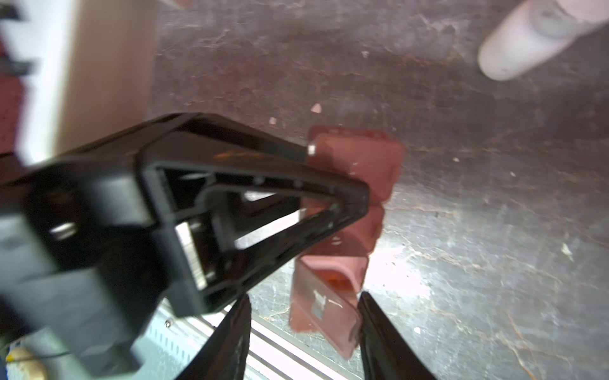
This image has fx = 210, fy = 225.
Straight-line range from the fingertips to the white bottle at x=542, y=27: 17.3 centimetres.
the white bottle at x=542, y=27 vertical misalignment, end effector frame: Up: 10.5 centimetres.
